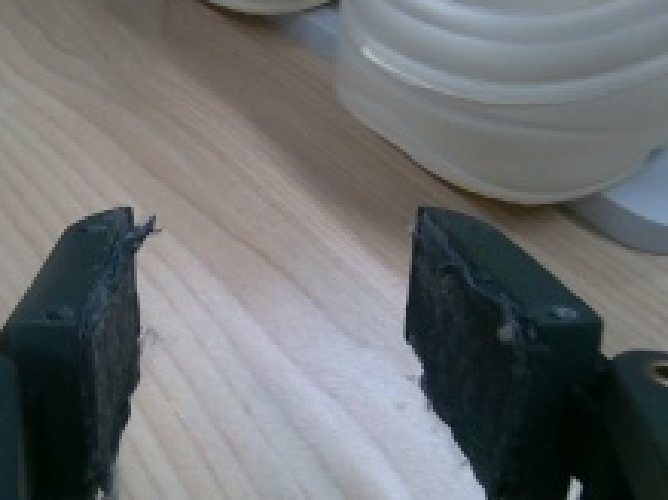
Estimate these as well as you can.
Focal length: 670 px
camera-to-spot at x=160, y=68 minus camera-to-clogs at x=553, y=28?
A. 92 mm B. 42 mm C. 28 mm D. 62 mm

A. 92 mm

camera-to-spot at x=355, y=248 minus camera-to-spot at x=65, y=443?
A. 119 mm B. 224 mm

A. 119 mm

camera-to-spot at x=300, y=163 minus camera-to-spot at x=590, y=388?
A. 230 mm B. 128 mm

B. 128 mm

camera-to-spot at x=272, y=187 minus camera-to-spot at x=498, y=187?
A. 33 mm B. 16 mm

A. 33 mm

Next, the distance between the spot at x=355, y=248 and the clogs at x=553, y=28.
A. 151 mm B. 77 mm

B. 77 mm

